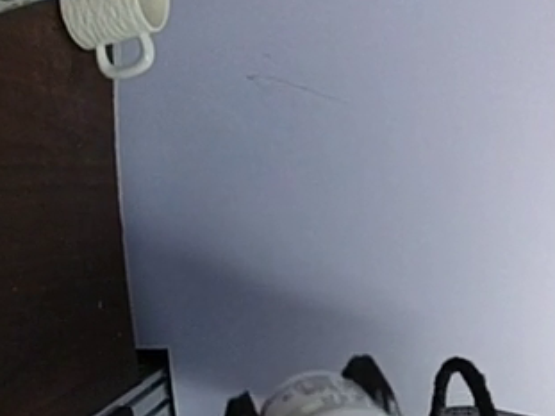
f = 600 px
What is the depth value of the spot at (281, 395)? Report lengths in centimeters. 13.3
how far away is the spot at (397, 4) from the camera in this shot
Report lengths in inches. 26.6
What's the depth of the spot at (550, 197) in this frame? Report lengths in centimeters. 64.0
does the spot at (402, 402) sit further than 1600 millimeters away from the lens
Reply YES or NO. NO.
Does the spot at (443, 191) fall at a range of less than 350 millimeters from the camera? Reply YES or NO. NO.
